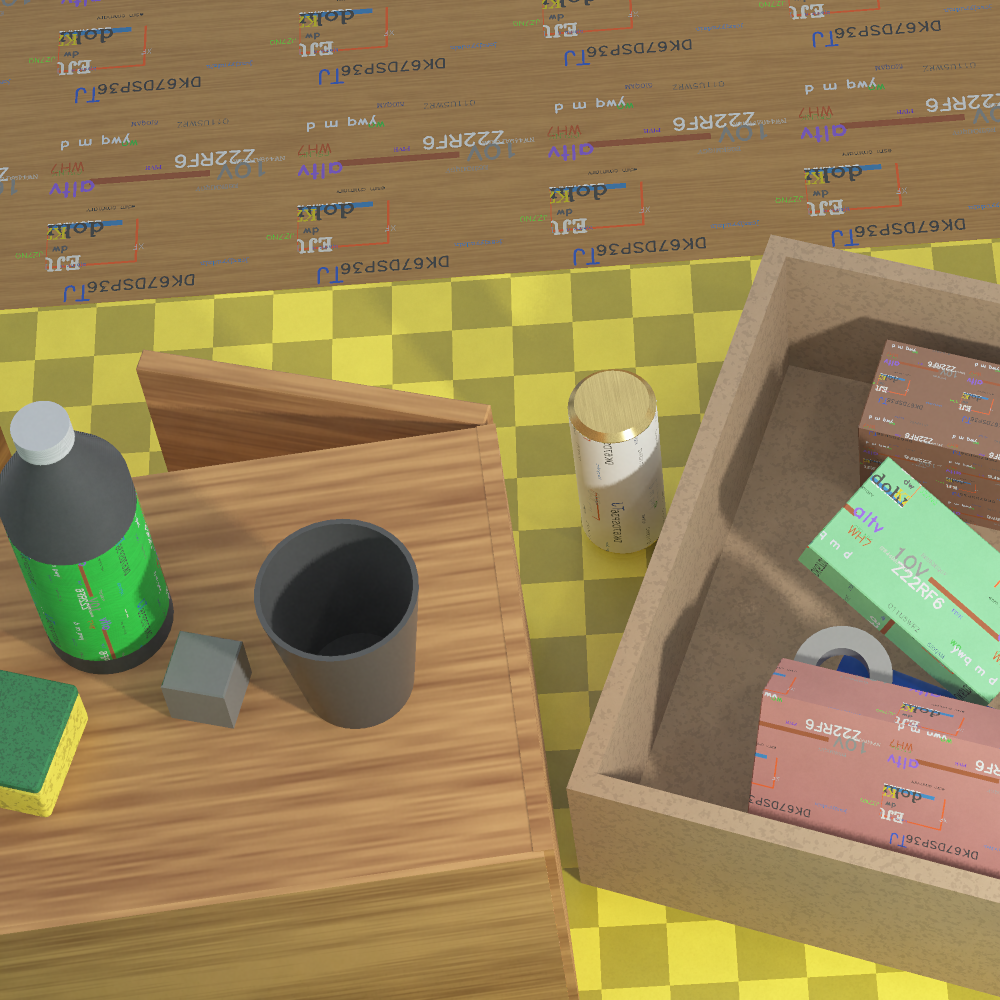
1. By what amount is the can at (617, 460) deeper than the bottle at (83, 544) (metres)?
about 0.30 meters
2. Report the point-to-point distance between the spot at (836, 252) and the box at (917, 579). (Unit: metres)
about 0.24 meters
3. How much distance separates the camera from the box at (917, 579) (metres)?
about 1.93 meters
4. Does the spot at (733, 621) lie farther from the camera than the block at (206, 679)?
yes
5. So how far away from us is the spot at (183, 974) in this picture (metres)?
about 1.80 meters
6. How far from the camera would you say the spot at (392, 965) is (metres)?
about 1.82 meters
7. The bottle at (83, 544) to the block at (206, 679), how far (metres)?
about 0.11 meters
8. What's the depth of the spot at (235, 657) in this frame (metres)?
about 1.78 meters
